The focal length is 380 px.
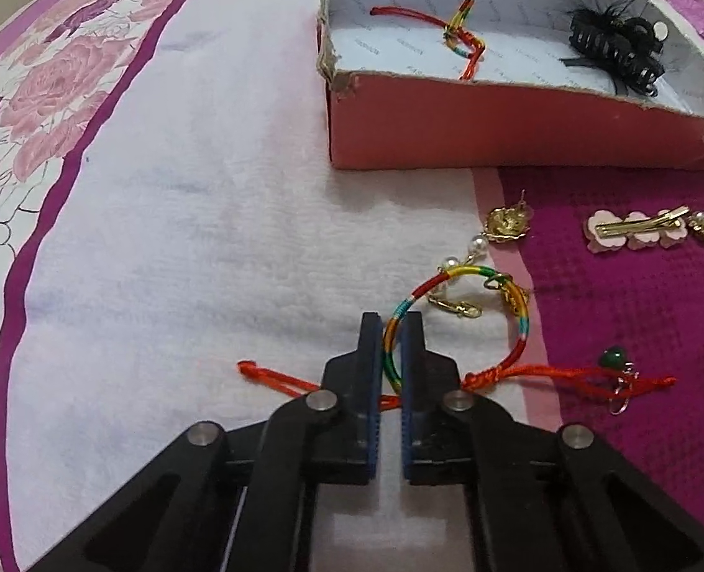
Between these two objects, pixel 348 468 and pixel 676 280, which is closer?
pixel 348 468

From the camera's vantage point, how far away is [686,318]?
11.3 cm

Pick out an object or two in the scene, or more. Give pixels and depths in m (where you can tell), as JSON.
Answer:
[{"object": "red box", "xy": [521, 135], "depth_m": 0.129}, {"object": "rainbow cord bracelet", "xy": [523, 324]}, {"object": "gold pearl earring", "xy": [505, 227], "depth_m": 0.133}, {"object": "green bead charm", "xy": [614, 359], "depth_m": 0.106}]

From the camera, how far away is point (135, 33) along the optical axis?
20.6 cm

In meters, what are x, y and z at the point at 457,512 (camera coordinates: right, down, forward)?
(0.028, 0.066, 0.093)

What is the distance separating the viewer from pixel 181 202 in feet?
0.452

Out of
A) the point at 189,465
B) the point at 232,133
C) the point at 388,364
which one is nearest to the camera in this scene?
the point at 189,465

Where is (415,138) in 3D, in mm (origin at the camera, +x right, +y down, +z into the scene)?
(23, -54, 131)

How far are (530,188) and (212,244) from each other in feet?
0.416

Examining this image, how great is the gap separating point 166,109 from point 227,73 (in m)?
0.040

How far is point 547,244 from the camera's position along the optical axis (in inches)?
5.14

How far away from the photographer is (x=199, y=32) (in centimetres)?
20.3

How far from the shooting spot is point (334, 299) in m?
0.120

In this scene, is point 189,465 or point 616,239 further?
point 616,239

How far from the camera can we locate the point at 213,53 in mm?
189

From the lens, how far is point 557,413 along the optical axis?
10.3 cm

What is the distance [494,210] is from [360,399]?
0.303 ft

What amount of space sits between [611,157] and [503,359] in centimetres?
11.4
